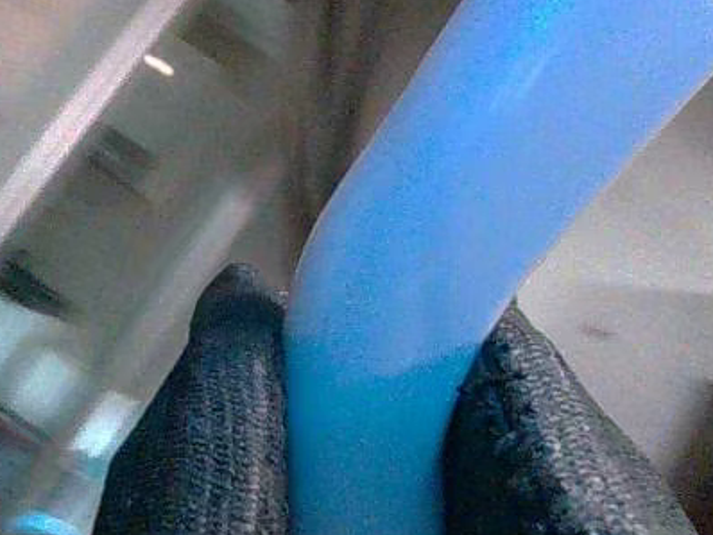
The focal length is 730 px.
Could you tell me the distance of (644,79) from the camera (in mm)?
70

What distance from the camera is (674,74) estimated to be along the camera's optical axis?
0.070m

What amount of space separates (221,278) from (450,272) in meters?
0.033

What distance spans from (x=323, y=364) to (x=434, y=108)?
2.8cm

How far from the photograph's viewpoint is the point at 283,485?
6.2cm

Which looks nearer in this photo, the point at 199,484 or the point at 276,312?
the point at 199,484

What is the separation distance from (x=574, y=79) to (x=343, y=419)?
4.0 centimetres

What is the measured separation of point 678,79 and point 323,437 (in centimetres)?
4.9

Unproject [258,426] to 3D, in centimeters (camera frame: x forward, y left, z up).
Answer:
(6.3, 0.9, -1.4)

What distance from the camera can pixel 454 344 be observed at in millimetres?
73

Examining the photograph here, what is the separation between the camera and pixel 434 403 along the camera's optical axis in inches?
2.92

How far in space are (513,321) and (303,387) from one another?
0.075ft

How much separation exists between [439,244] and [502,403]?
0.052 ft

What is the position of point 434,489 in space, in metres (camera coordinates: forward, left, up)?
(0.077, -0.008, -0.023)

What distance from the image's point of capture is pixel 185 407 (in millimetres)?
64

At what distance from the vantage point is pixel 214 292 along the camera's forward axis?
86 mm

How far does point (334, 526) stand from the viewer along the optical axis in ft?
0.256

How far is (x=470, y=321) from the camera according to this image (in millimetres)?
73

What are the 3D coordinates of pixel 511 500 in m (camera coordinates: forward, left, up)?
(0.062, -0.013, -0.019)
